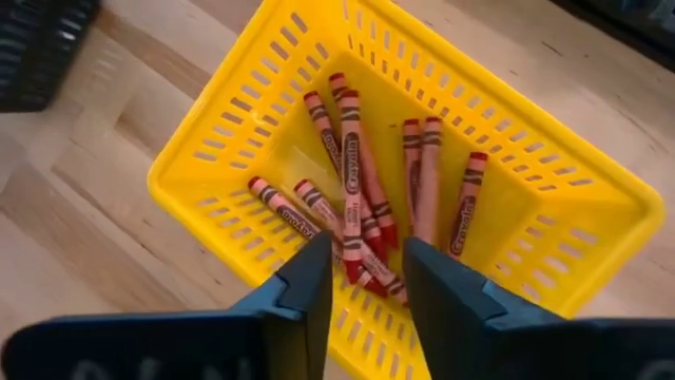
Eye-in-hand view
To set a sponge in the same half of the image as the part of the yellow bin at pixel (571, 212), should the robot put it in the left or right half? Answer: Right
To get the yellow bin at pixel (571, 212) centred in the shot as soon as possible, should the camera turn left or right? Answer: Right
